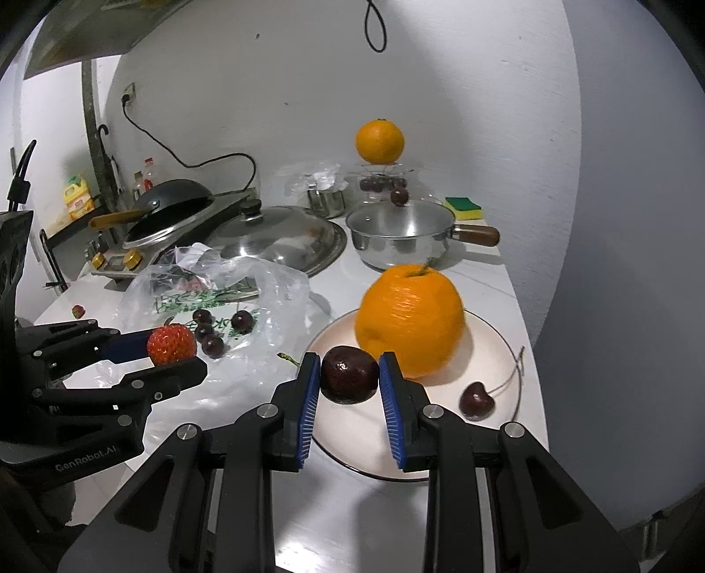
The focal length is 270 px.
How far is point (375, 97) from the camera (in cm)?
51.4
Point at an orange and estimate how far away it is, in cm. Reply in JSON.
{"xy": [410, 313], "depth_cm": 18.6}
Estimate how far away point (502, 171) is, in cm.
52.4
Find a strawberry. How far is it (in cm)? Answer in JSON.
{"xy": [172, 343], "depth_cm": 13.4}
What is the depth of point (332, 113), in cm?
56.2
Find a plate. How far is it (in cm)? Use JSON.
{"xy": [351, 432], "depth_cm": 19.0}
